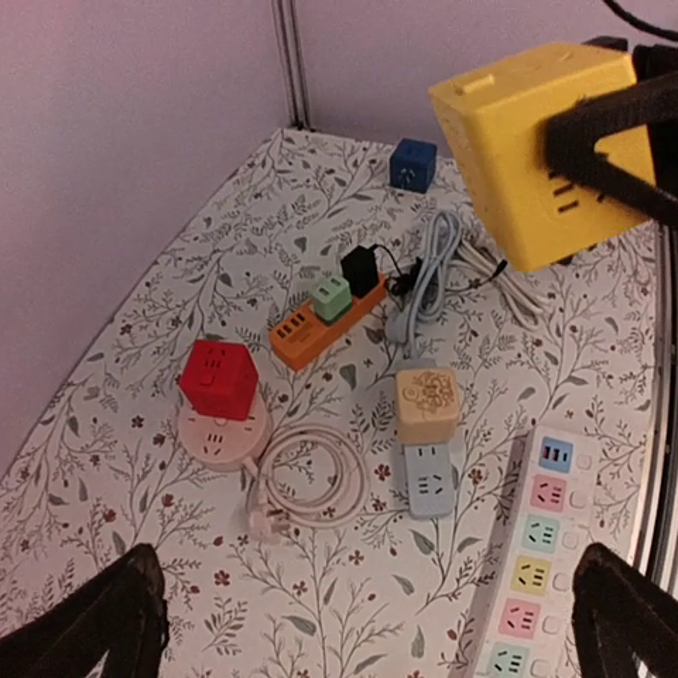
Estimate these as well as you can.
> When the red plug cube @ column 219, row 382 is pulled away from the yellow cube @ column 430, row 403, which side of the red plug cube @ column 219, row 382 goes last, right or left?
Right.
> If the red plug cube @ column 219, row 382 were shoved straight away from the yellow cube @ column 430, row 403, which way would it slide in the camera's view, right or left?
Left.
